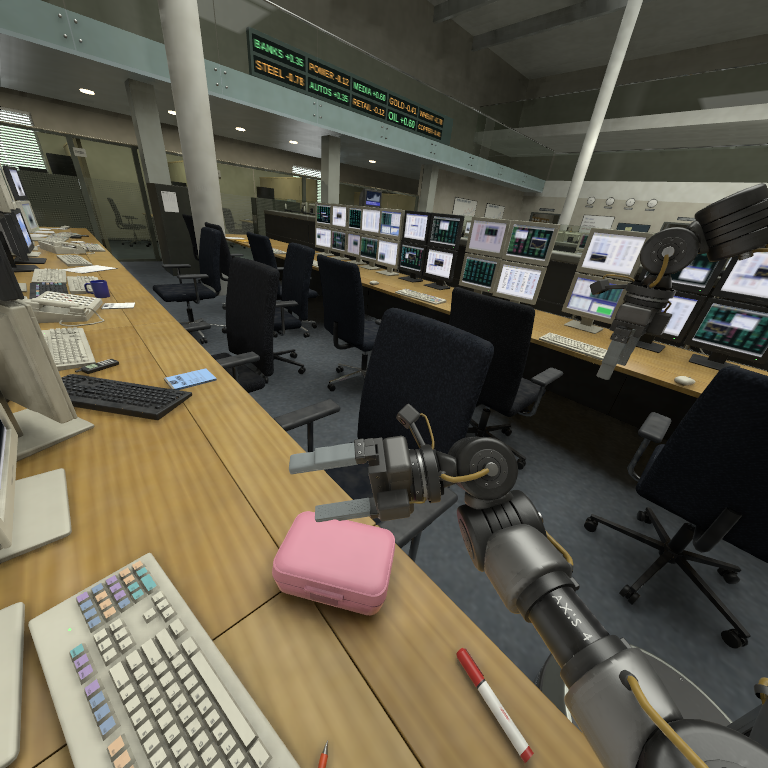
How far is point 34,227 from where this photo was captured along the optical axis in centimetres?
352.9

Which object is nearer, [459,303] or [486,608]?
[486,608]

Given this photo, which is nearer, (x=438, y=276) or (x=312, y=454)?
(x=312, y=454)

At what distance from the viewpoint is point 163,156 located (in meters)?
6.01

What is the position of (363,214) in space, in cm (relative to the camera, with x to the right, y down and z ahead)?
(-24.9, -205.9, 389.0)

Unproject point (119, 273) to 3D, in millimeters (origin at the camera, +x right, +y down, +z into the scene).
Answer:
(-2132, -891, 2581)

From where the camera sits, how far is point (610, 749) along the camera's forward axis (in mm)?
221

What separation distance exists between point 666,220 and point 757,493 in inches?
624.29

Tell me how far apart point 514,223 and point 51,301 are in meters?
2.96

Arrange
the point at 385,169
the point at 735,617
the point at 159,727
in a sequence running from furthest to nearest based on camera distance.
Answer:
the point at 385,169 > the point at 735,617 > the point at 159,727

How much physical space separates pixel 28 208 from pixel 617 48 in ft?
51.79

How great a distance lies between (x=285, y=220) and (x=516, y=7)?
14.22 m

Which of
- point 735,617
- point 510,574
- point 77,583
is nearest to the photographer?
point 510,574

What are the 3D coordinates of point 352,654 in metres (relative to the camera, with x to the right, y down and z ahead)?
(-0.051, 0.434, 0.514)

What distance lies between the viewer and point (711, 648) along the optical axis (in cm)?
125.0

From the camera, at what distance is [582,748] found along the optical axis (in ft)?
1.46

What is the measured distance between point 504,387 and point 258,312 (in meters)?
1.36

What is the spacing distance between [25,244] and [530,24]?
18390 mm

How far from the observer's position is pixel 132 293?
2.13 metres

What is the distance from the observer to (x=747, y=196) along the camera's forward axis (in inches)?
17.41

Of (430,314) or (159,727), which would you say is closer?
(159,727)

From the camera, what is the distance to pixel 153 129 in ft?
18.95

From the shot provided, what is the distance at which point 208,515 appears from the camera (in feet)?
2.33
